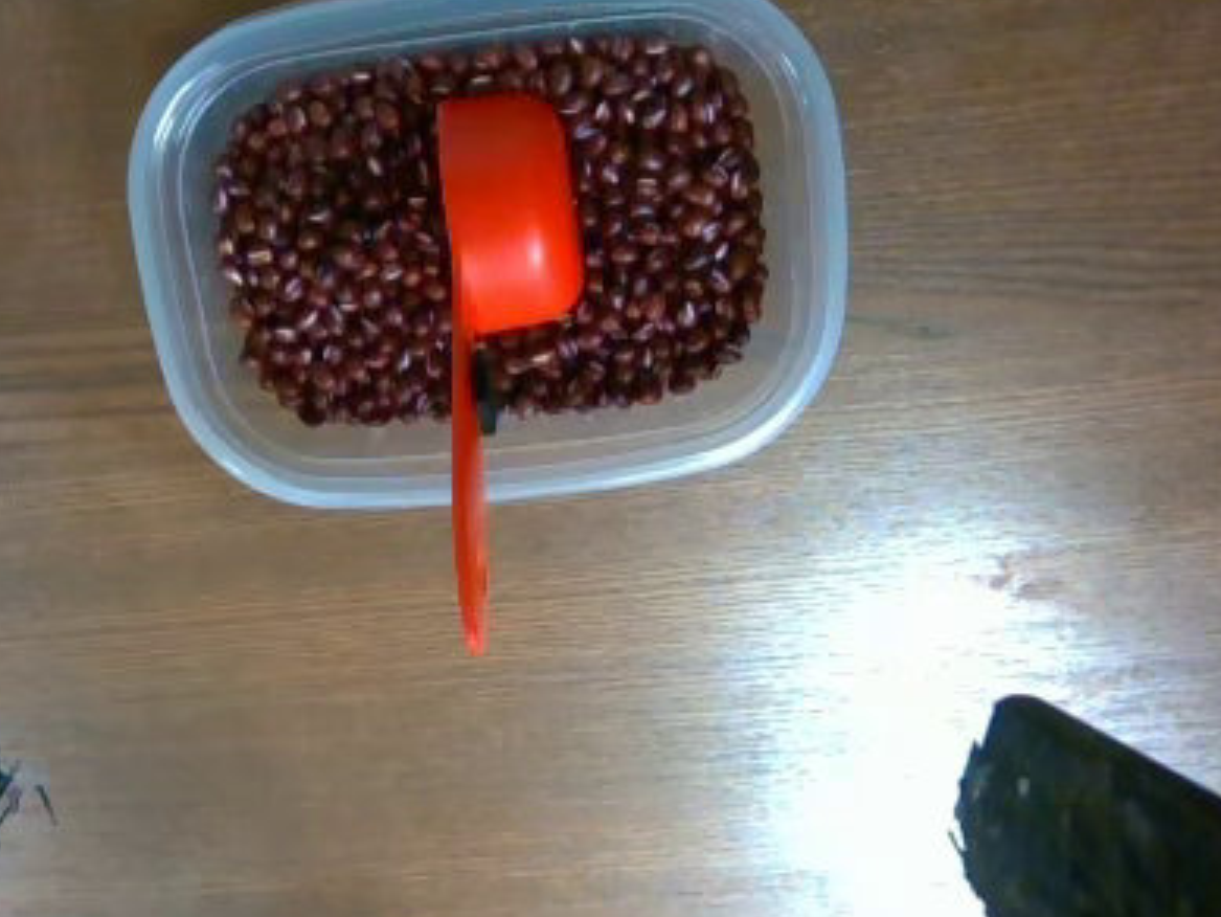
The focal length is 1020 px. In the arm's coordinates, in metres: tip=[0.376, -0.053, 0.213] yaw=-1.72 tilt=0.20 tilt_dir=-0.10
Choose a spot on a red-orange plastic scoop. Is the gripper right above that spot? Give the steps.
Red-orange plastic scoop: at (506, 174)
Where the gripper would land: (503, 356)
Error right in the picture ≈ 0.001 m
Error up in the picture ≈ 0.046 m
Picture right, in the arm's axes = (cos(yaw), sin(yaw)) = (cos(-1.72), sin(-1.72)) = (-0.149, -0.989)
Picture up, in the arm's axes = (-sin(yaw), cos(yaw)) = (0.989, -0.149)
Move = error right × picture right + error up × picture up = 0.001 × (-0.149, -0.989) + 0.046 × (0.989, -0.149) = (0.045, -0.008) m
Goal = tip + move = (0.376, -0.053) + (0.045, -0.008) = (0.421, -0.061) m
Distance to move = √(0.045² + (-0.008)²) = 0.046 m
Lined up (within 0.02 m)? 0.046 ≥ 0.02, so no
